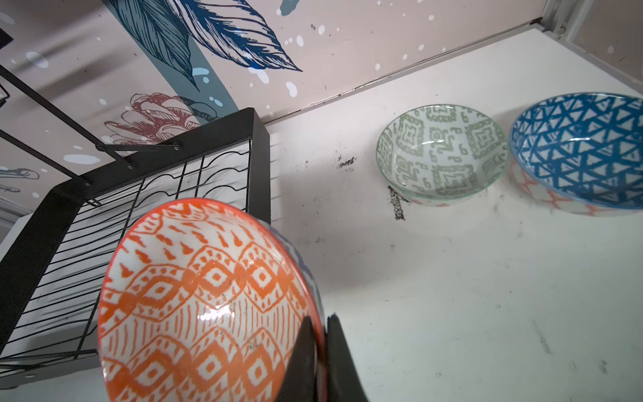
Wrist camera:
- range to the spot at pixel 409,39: 39.1 centimeters.
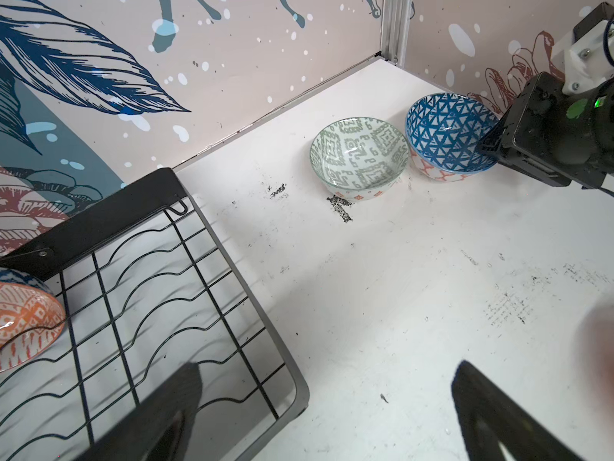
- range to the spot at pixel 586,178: 22.1 centimeters.
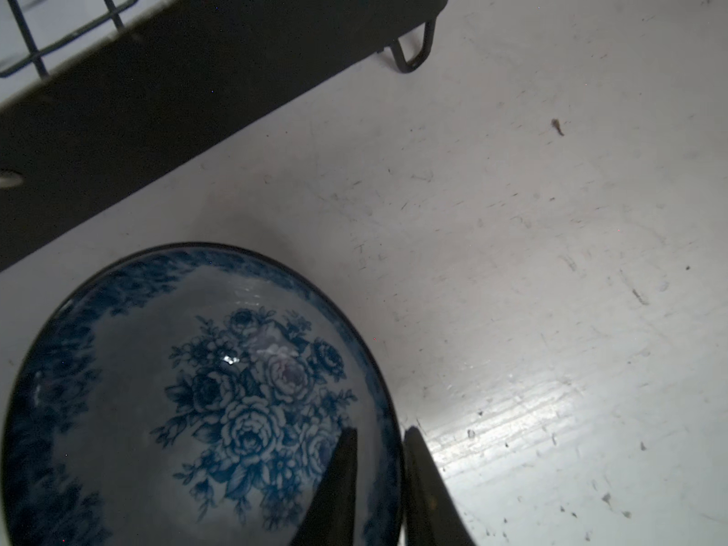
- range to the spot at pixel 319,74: 11.4 centimeters.
